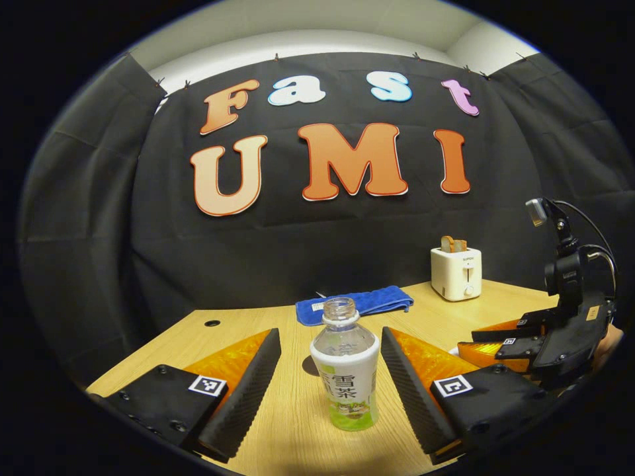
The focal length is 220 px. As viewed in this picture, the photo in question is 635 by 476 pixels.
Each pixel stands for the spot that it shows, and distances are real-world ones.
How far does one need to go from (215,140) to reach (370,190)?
626mm

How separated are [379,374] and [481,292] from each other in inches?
18.62

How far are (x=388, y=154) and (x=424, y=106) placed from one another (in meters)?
0.357

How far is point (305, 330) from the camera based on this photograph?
498mm

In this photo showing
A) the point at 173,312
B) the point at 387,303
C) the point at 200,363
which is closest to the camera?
the point at 200,363

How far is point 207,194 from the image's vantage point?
653 mm

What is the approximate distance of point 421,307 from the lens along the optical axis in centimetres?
51.4

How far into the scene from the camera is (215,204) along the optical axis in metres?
0.653

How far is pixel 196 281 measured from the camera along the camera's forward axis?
670mm

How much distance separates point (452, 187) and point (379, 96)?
1.657ft

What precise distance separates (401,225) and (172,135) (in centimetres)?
107.6

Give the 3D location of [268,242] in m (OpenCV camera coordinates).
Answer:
(-0.156, 0.018, 0.666)

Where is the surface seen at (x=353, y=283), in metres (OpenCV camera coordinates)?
(0.124, 0.179, 0.711)

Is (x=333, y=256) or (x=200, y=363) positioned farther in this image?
(x=333, y=256)

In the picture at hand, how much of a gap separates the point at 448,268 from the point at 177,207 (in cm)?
92.5

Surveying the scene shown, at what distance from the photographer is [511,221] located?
633 mm

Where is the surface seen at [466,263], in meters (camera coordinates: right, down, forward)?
(0.407, 0.078, 0.472)

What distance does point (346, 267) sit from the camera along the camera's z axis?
0.698 m

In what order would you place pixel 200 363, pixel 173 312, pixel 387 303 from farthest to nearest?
pixel 173 312, pixel 387 303, pixel 200 363

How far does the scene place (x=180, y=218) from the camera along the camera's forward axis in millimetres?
648

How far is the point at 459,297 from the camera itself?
0.480m

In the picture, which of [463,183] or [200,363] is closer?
[200,363]
